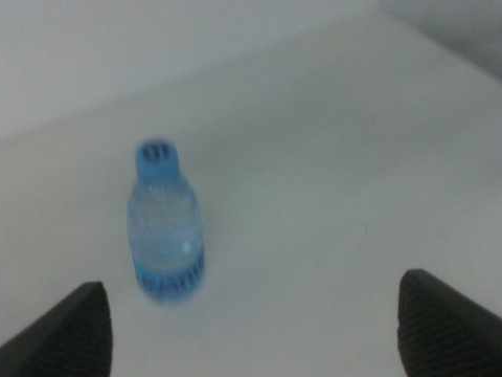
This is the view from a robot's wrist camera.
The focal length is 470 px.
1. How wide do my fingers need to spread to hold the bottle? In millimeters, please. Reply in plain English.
To fit around the bottle, the fingers should spread 59 millimetres.
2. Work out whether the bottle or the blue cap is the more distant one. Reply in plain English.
Comparing how far the bottle and the blue cap are from the camera, the farther is the bottle.
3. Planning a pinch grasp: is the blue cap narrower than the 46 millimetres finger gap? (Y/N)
Y
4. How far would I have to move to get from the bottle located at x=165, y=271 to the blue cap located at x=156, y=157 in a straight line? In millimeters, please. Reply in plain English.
The estimated distance from the blue cap located at x=156, y=157 to the bottle located at x=165, y=271 is 107 millimetres.
